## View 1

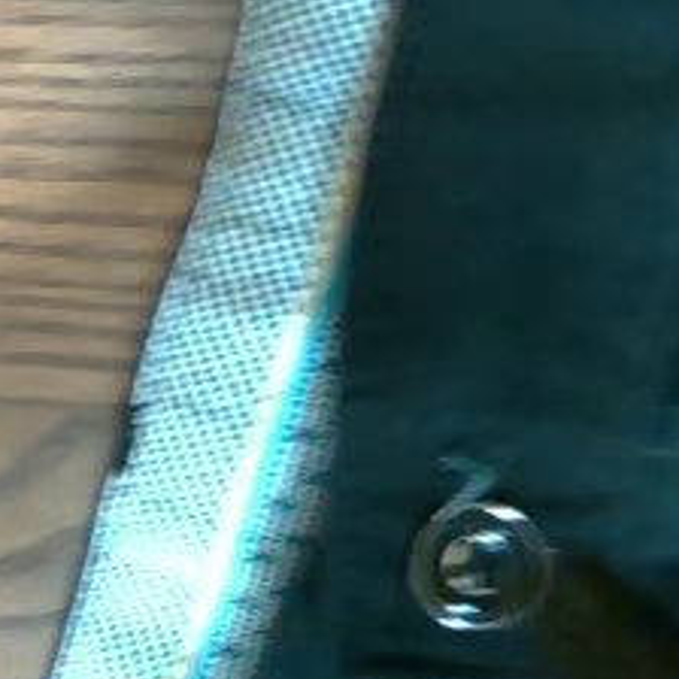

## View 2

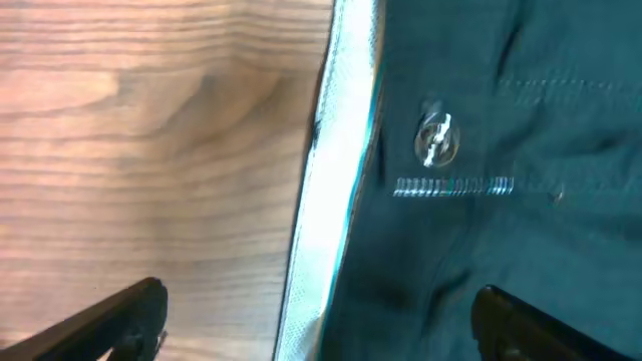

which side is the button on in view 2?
right
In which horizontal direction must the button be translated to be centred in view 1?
left
